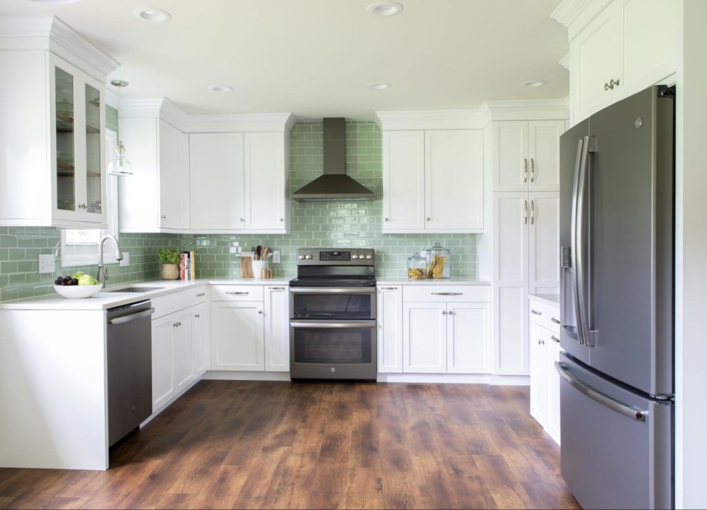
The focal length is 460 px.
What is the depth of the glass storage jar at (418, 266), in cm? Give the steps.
Opposite edges: (417, 252), (417, 280)
Actual size: about 26.9 cm
Size in the image = 280 - 252 = 28 px
Distance from the camera = focal length * actual size / size in the image = 460 * 26.9 / 28 = 441.9 cm
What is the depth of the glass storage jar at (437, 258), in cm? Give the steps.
Opposite edges: (437, 242), (437, 279)
Actual size: about 35.4 cm
Size in the image = 279 - 242 = 37 px
Distance from the camera = focal length * actual size / size in the image = 460 * 35.4 / 37 = 440.1 cm
